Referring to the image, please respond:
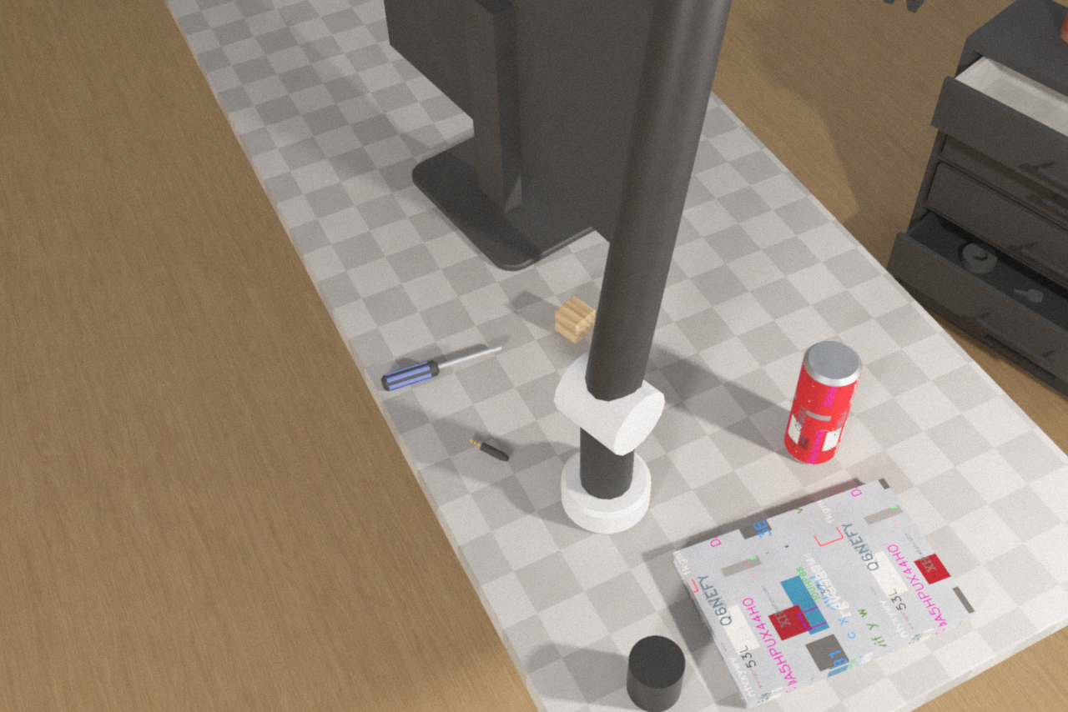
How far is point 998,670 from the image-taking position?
1901 mm

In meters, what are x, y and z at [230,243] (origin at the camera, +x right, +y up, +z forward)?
(-0.666, 0.248, 2.571)

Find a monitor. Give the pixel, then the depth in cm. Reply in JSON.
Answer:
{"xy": [528, 114], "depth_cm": 126.8}

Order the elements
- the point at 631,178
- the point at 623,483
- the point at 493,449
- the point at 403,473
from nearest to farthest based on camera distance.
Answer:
the point at 631,178 → the point at 623,483 → the point at 493,449 → the point at 403,473

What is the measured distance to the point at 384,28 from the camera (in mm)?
1633

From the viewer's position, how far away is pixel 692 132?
2.649 feet

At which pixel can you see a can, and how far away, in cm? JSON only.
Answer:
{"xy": [822, 401], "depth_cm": 107.2}

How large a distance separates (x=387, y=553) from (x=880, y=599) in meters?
1.180

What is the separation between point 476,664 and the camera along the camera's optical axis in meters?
1.930

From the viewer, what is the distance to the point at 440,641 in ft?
6.423

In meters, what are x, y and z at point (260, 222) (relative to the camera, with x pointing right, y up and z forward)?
(-0.609, 0.299, 2.610)

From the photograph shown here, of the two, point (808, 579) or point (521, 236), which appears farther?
point (521, 236)

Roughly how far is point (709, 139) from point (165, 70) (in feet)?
6.399

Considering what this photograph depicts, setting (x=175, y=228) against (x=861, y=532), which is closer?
(x=861, y=532)

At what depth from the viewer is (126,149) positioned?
277.9cm

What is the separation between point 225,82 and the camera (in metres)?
1.565

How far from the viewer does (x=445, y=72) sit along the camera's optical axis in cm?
139.1

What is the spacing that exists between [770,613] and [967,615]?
0.172 meters

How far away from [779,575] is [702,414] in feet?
0.663
